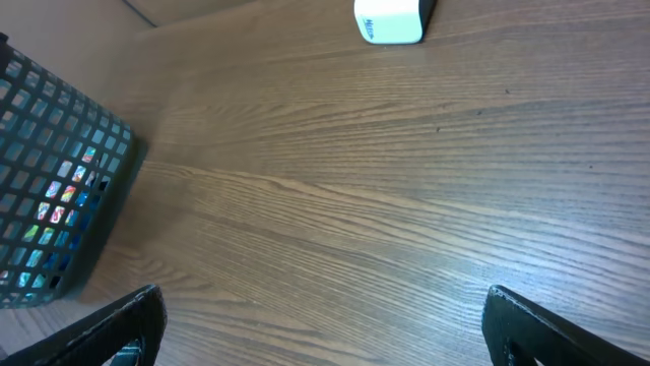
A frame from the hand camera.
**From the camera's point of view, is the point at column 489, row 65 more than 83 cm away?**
No

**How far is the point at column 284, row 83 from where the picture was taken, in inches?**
21.0

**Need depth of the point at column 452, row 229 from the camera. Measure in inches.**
12.7

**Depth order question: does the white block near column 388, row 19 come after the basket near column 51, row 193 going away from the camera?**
No

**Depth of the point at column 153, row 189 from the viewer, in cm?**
60.0

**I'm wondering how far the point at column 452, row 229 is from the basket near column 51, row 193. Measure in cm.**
60.1

